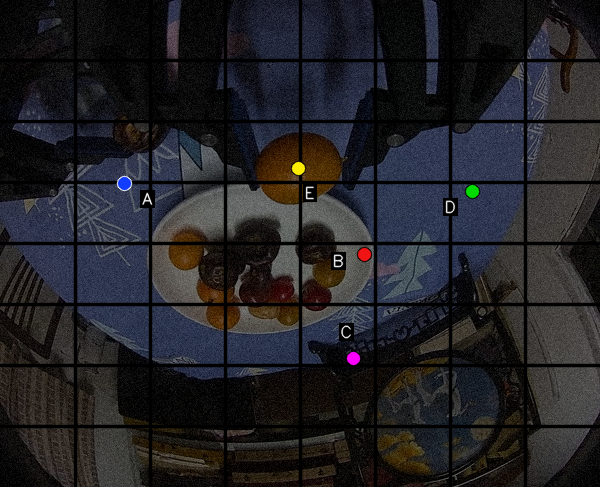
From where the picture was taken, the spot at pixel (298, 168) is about 3.6 inches away.
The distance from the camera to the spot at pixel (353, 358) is 19.0 inches.
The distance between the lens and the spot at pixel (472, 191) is 9.8 inches.
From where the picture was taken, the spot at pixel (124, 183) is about 6.5 inches away.
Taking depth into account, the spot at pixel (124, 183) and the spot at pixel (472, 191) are 16.1 inches apart.
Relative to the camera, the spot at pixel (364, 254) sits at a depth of 9.6 inches.
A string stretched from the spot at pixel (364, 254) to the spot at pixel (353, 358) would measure 14.1 inches.
